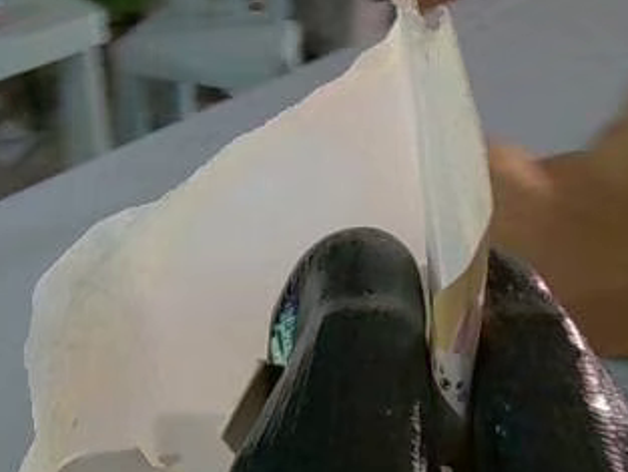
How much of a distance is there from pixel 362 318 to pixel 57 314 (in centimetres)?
8.8

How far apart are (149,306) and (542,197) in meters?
0.148

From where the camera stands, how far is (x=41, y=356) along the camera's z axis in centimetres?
14.0

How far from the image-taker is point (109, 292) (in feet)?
0.459

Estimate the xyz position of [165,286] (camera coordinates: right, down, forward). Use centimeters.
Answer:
(-2.4, 0.8, 13.7)

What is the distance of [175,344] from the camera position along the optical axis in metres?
0.133

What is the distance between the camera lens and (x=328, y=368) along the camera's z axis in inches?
2.55

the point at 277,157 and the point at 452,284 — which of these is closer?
the point at 452,284

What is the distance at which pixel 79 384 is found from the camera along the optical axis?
0.437 feet

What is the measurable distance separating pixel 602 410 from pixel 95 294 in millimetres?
98

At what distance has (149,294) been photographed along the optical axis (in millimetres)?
137

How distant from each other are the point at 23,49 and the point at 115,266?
0.965 meters

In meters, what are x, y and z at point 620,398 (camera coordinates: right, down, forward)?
(0.025, 0.013, 0.065)

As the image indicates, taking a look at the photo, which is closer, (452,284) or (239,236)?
(452,284)

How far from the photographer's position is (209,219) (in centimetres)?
13.6

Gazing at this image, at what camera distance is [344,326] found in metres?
0.068

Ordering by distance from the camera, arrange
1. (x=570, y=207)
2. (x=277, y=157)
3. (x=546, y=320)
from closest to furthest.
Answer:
(x=546, y=320) < (x=277, y=157) < (x=570, y=207)

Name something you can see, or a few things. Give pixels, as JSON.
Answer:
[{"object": "cream paper scrap", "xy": [243, 310]}]
